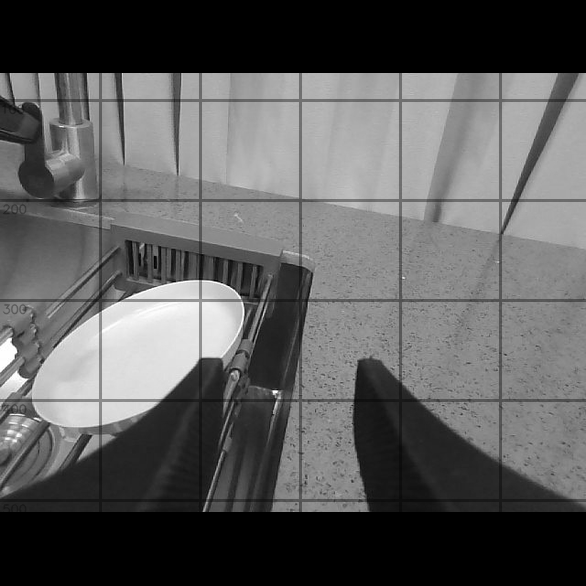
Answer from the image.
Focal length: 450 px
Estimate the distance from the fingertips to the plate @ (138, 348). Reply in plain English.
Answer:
I'd put it at 335 millimeters.
